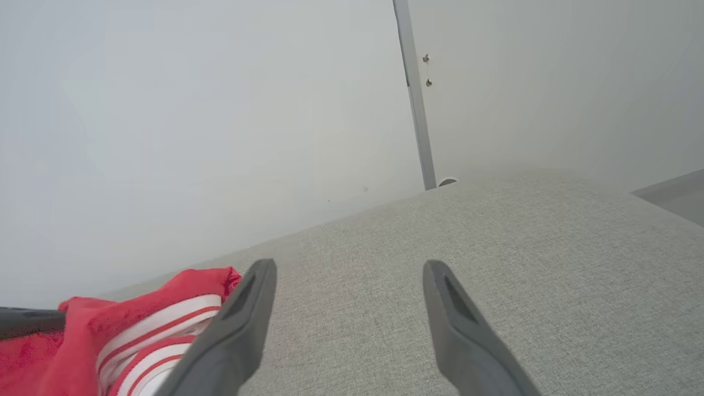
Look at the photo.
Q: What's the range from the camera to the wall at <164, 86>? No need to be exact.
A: 51 cm
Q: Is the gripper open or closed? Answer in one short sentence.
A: The gripper is open.
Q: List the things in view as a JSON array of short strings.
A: ["red cloth with white stripes", "grey textured surface", "white panels", "grey vertical strip", "two grey gripper fingers", "dark object at the left edge"]
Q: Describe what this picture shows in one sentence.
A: A gripper's two grey fingers reach over a grey, fabric-like surface, with a crumpled red and white striped cloth at the left and pale panels behind.
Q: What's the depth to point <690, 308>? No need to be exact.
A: 23 cm
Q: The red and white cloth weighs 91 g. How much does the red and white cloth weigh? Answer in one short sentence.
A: The red and white cloth weighs 91 g.
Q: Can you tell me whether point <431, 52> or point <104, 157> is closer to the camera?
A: point <104, 157>
